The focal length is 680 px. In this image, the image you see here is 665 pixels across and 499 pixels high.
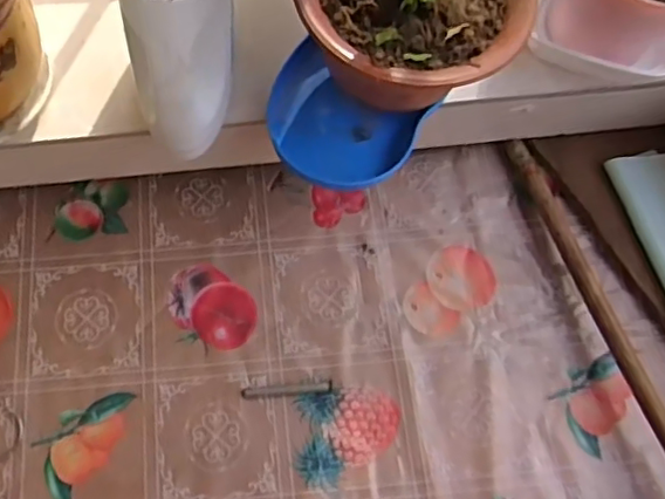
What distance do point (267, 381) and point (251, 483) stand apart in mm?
93

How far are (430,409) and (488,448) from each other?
0.204 ft

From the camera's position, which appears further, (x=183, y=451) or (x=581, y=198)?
(x=581, y=198)

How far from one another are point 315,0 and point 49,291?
1.299ft

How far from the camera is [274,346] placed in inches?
27.04

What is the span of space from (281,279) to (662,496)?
0.405 meters

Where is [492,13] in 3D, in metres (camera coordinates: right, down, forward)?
(0.126, -0.189, 0.551)

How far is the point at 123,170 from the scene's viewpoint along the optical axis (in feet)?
2.395

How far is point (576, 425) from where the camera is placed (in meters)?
0.688

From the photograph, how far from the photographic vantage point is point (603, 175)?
76.0 centimetres

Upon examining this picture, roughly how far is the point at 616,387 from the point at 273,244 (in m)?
0.361

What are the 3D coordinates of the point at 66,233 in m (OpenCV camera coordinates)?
(-0.285, -0.017, 0.704)

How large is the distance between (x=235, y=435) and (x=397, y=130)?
12.75 inches

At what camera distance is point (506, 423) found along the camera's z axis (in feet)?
2.241

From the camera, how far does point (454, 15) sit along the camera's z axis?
1.804ft

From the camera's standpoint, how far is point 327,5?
53.7cm

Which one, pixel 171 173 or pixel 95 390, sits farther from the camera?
pixel 171 173

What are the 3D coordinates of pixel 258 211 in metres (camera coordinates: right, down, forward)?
(-0.082, -0.041, 0.732)

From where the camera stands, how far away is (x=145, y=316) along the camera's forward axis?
683 mm

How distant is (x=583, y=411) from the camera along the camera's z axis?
0.693 meters
